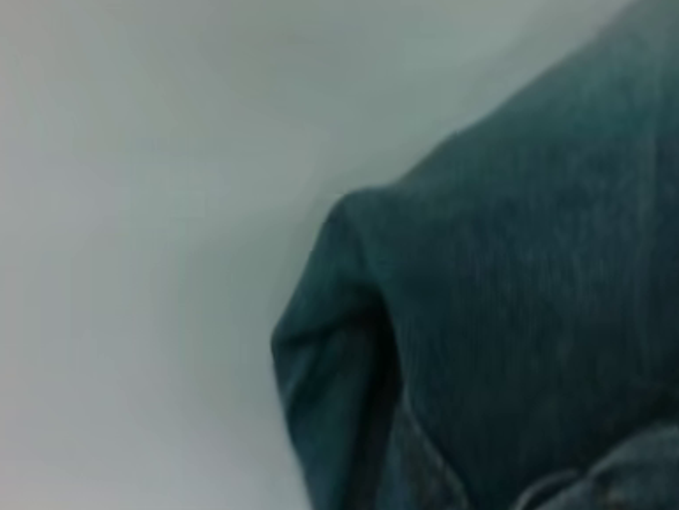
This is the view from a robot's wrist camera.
I need the actual distance from the point at [364, 364] to the point at [217, 357], not the on-screen one. Measure in m.
=> ~0.029 meters
Report the depth value at the point at [364, 364]. Measure in m.
=> ~0.213 meters
How far into the scene is the point at [418, 422], counting from the camera? Measure in m.
=> ~0.206 meters
What is the depth value of the point at [217, 357]? Measure in m.
=> ~0.213 meters
Need depth of the point at [355, 447] from the camera. Measure in m.
=> ~0.211 meters
